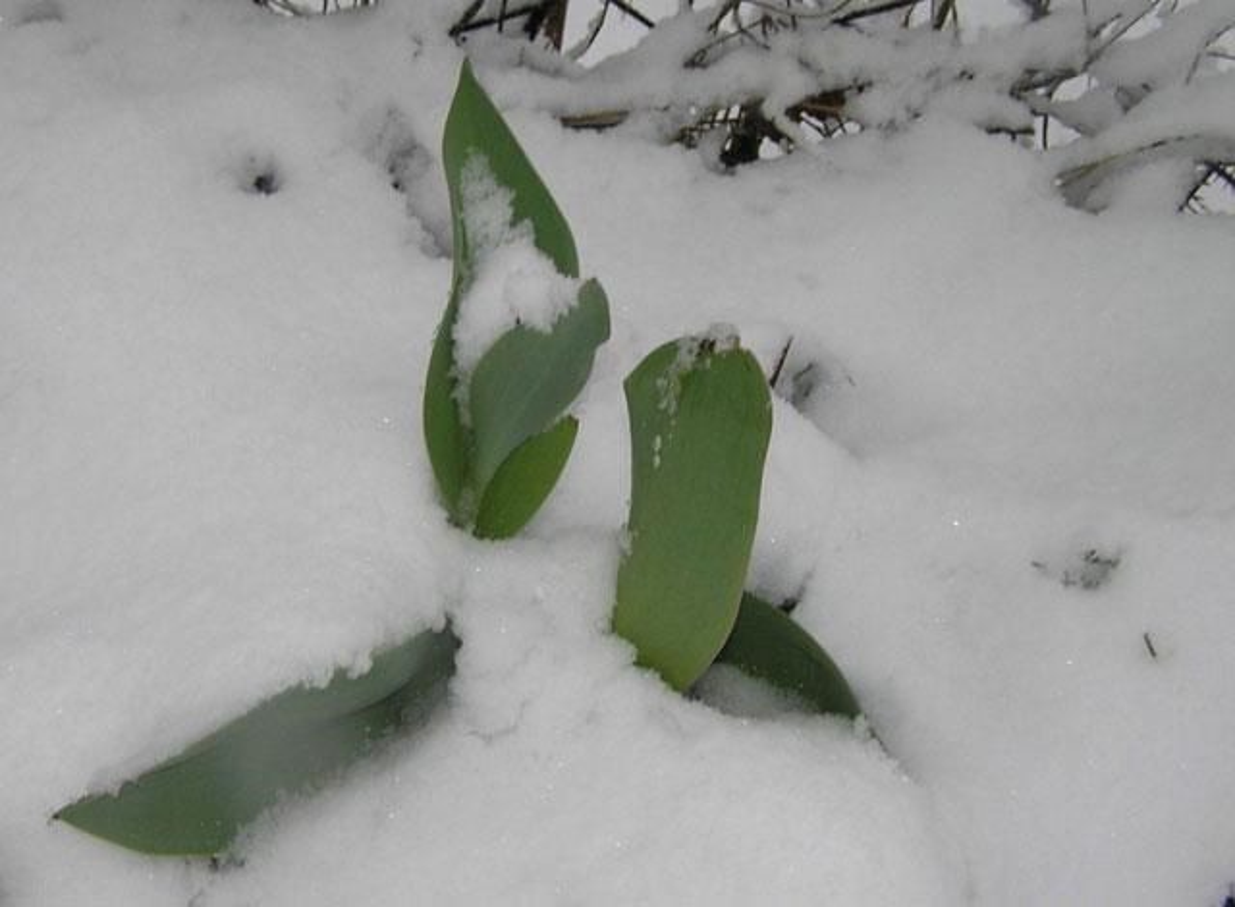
Does the green plant shoot at 521,365 measure wider than 2.8 inches across? (Y/N)
Answer:
N
Next: overall length of the green plant shoot at 521,365.
Answer:
4.8 inches
Please report the distance between the lens and the green plant shoot at 521,365.
Answer:
20.7 inches
